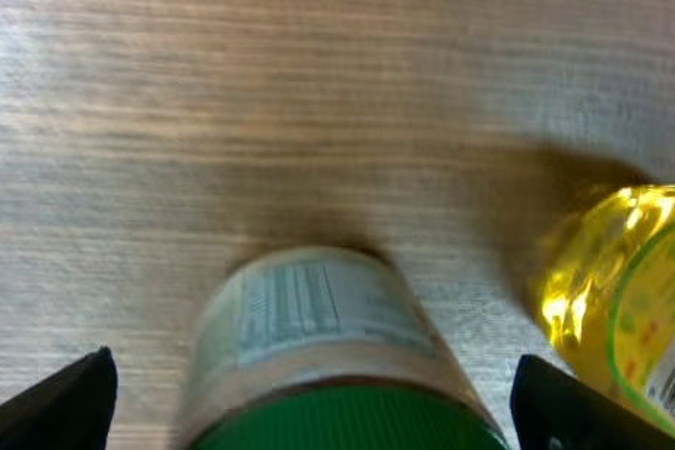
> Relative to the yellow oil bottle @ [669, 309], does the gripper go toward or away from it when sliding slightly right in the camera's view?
toward
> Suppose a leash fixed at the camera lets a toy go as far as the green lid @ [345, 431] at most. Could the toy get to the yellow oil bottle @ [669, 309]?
no
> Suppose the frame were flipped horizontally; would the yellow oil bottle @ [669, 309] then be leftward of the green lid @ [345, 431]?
yes
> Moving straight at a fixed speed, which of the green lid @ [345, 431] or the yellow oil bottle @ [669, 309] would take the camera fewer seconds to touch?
the green lid
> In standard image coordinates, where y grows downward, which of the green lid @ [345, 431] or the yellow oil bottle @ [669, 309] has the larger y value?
the green lid
